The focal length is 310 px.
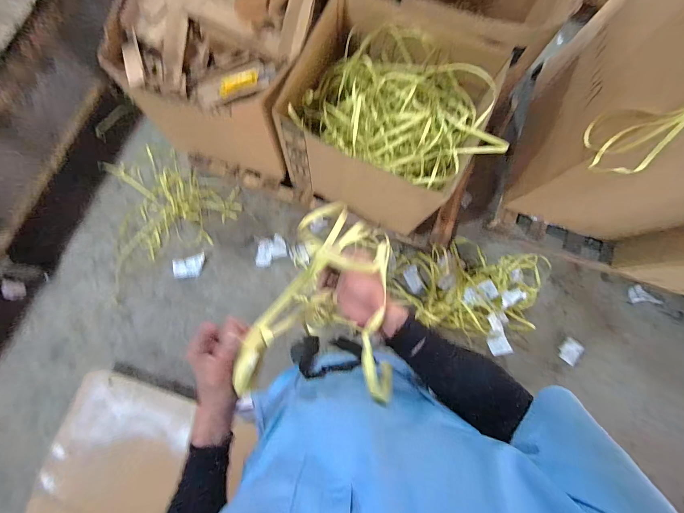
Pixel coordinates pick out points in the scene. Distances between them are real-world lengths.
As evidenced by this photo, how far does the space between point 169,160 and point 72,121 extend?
414 millimetres

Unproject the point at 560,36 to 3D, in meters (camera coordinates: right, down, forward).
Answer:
(1.259, -1.276, 1.820)

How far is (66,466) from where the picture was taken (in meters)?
1.270

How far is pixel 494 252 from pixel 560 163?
50.3 cm

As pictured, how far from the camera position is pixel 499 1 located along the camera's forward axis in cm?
145.5

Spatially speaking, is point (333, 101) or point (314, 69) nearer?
point (314, 69)

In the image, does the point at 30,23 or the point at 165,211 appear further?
the point at 165,211

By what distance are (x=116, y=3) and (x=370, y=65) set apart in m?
0.832

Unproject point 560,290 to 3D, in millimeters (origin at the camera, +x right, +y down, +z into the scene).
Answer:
(1079, 166, 1595)

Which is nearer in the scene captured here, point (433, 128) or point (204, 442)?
point (204, 442)

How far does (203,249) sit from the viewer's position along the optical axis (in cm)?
156.0

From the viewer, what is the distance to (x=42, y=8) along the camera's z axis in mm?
1073

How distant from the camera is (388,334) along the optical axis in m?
0.429

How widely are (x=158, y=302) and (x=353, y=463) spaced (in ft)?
4.992

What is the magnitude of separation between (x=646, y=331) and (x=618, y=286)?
0.819 feet

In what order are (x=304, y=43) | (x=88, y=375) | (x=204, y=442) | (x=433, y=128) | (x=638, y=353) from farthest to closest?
(x=638, y=353), (x=88, y=375), (x=433, y=128), (x=304, y=43), (x=204, y=442)

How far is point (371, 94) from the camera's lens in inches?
43.33

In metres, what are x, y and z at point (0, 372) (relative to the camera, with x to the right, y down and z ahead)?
(-1.675, 0.566, 1.500)

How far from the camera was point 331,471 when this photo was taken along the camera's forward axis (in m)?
0.286

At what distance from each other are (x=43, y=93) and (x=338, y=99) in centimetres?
116.0

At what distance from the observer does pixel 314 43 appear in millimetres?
1011

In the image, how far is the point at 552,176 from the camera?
1299 mm

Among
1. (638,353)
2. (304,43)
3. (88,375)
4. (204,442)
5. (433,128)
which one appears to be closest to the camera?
(204,442)
